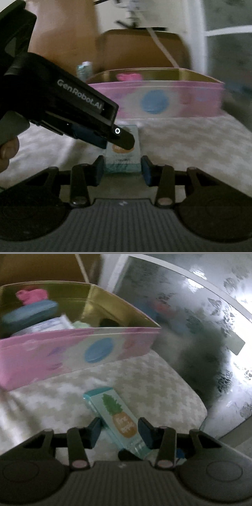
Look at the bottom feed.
What's the length of the vector from point column 184, row 309 to the white patterned cloth at pixel column 31, row 409?
A: 43.7 cm
B: 19.9 cm
-> A
what is distance of point column 23, row 353 to the camera
A: 3.5 cm
B: 6.3 cm
C: 1.9 cm
D: 11.4 cm
-> D
Give me the range from the camera to the white patterned cloth at pixel column 31, row 409.
A: 12.8 cm
B: 5.8 cm
-> A
Camera-wise, point column 23, row 299 or point column 197, row 335, which is closer?
A: point column 197, row 335
B: point column 23, row 299
-> B
